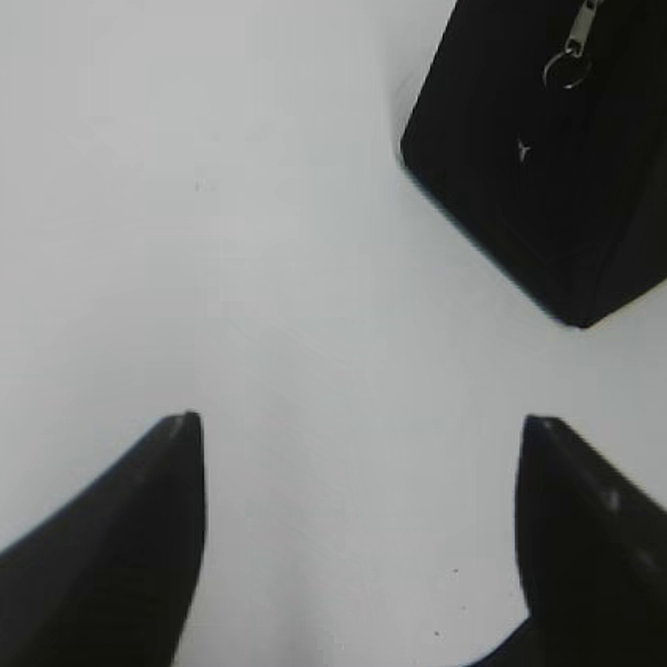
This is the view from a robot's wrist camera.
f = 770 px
Still short of the bag near [597, 137] after the jaws advance 6 inches straight ahead? -> Yes.
How far is the bag near [597, 137] displaced sideways from the gripper fingers? -> Right by 4.1 inches.
